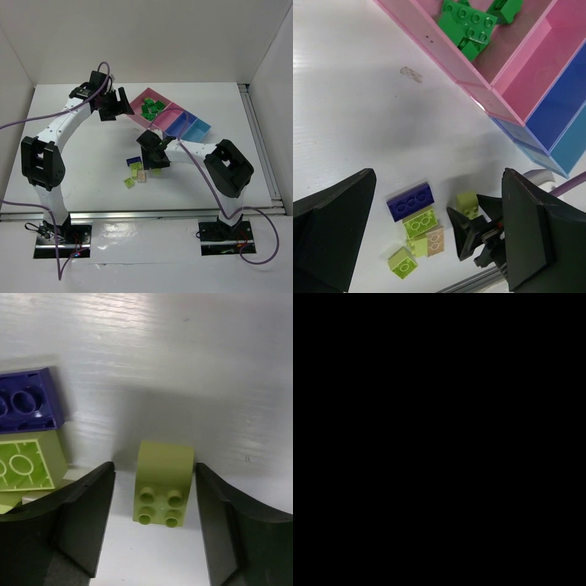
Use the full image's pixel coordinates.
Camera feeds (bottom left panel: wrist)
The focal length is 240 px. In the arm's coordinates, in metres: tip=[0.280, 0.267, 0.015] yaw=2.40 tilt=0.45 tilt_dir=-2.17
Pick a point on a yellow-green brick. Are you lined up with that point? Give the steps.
Yellow-green brick: at (164, 482)
Spot straight below the gripper: (154, 468)
Gap right in the image ~ 0.008 m
Gap up in the image ~ 0.003 m
Image right, in the arm's axes = (cos(yaw), sin(yaw)) = (cos(2.40), sin(2.40)) = (-0.737, 0.675)
Image up, in the arm's axes = (-sin(yaw), cos(yaw)) = (-0.675, -0.737)
Move = gap right * image right + gap up * image up = 0.008 * (-0.737, 0.675) + 0.003 * (-0.675, -0.737) = (-0.008, 0.003) m
New position = tip + move = (0.280, 0.267) + (-0.008, 0.003) = (0.272, 0.270) m
Distance to move = sqrt((-0.008)**2 + 0.003**2) = 0.009 m
Lined up (within 0.02 m)? 0.009 < 0.02, so yes
